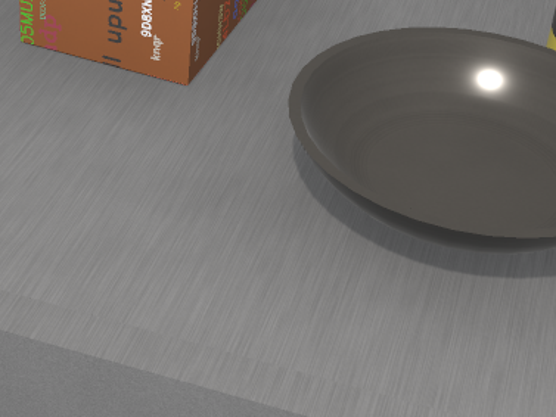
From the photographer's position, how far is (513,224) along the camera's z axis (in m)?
0.31

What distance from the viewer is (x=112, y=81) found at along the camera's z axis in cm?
34.8

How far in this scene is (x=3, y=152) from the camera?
316 mm

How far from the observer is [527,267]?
299 mm

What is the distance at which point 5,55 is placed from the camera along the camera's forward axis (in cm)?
35.4

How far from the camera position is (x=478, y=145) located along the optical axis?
1.088ft

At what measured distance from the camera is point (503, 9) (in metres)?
0.40

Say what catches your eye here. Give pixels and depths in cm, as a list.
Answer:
- bowl [477, 139]: 33.4 cm

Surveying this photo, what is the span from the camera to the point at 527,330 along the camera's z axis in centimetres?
28.2
